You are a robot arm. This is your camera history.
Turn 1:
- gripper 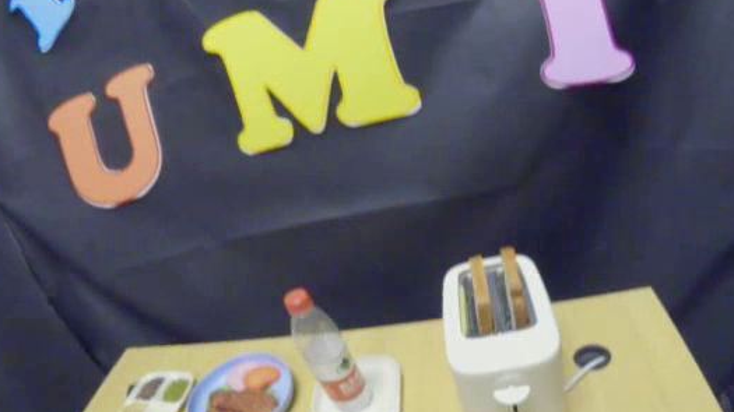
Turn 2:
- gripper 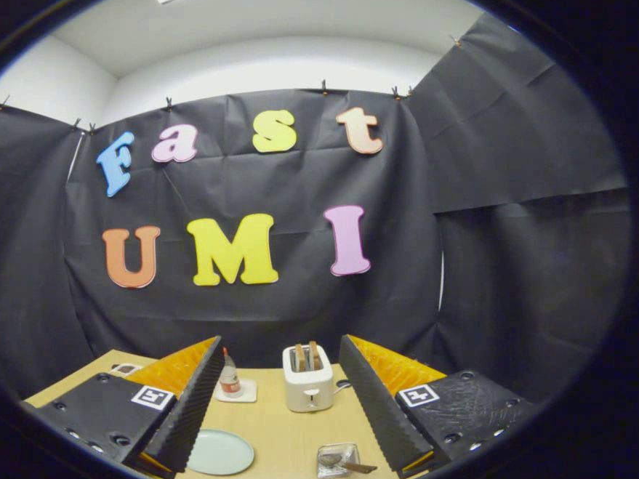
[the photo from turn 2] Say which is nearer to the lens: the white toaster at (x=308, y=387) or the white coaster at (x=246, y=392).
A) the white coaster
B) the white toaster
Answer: B
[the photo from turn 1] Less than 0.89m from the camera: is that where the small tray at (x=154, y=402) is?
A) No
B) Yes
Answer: B
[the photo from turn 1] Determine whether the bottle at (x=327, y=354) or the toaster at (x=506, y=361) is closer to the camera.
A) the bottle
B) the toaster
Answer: B
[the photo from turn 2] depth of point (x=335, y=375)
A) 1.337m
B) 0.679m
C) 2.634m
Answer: B
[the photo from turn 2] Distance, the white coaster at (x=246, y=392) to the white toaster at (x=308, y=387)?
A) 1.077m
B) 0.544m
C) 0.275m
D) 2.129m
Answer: C
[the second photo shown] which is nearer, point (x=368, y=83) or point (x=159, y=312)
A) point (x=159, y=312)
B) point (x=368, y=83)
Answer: A
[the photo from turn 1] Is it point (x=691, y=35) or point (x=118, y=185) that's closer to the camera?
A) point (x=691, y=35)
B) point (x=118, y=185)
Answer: A
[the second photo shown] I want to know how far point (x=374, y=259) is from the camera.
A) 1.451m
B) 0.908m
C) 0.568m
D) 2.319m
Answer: B
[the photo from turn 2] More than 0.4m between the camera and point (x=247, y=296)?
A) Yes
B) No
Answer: A
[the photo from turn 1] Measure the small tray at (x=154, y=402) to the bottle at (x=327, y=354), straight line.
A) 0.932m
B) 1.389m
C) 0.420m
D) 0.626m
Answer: C
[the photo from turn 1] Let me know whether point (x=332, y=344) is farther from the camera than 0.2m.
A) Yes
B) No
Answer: A
